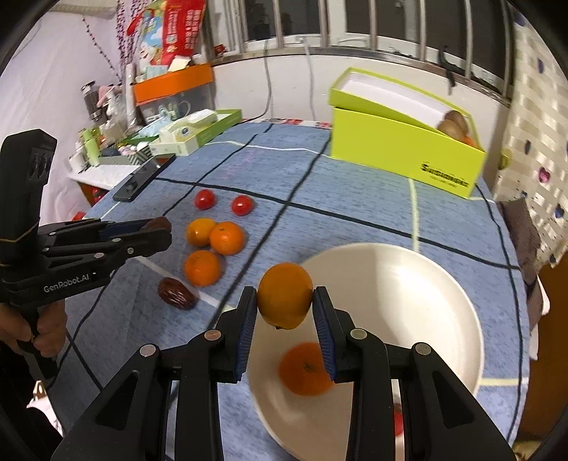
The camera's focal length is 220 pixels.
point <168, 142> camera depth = 443 millimetres
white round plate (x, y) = <426, 291>
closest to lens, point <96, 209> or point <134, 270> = point <134, 270>
